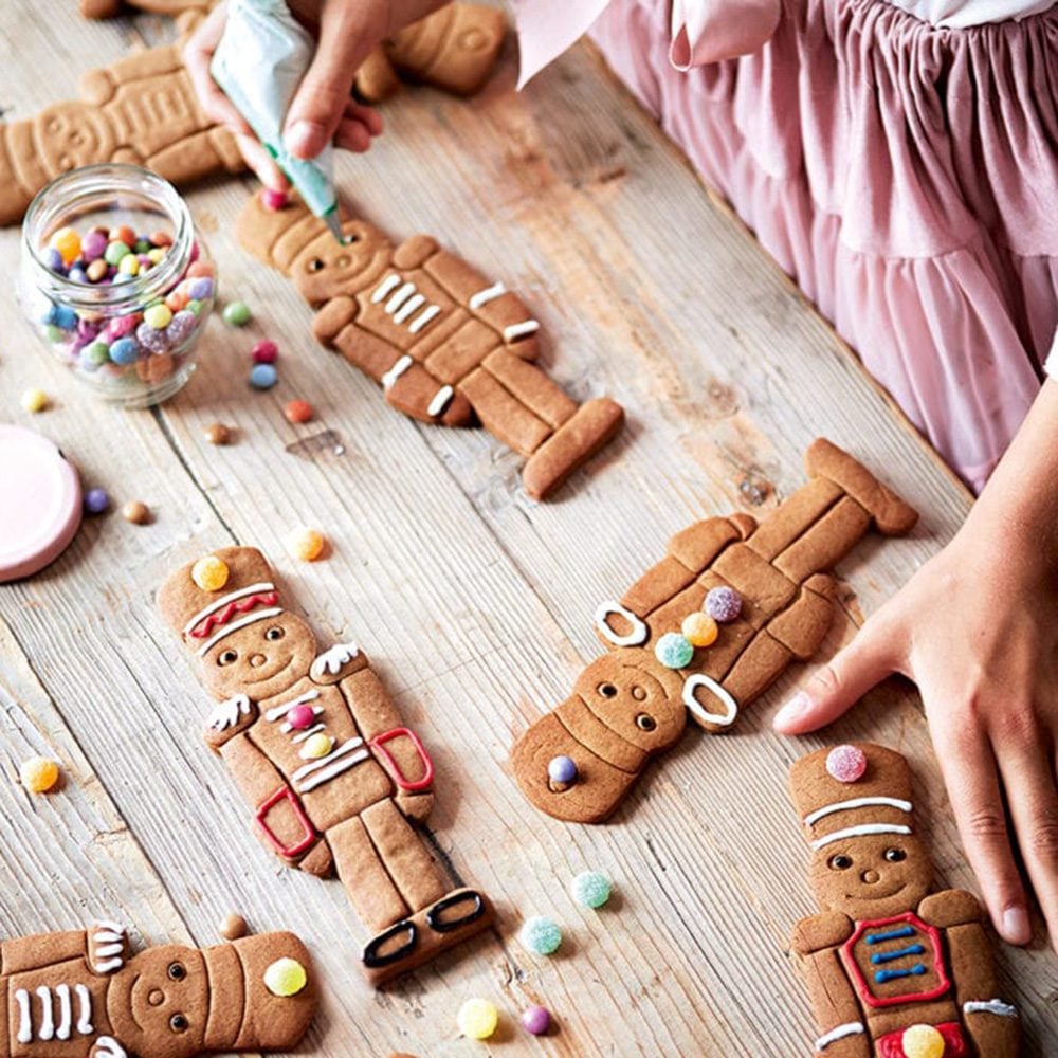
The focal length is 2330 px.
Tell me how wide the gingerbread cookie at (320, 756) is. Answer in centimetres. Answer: around 5.0cm
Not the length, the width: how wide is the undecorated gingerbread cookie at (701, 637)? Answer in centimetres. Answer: around 5.0cm
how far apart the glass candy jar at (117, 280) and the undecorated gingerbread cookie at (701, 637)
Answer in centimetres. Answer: around 21.1cm
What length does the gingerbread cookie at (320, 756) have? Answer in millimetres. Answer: around 133mm
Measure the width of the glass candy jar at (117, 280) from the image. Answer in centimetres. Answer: around 6.0cm
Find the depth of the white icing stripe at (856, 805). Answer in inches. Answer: around 26.3in
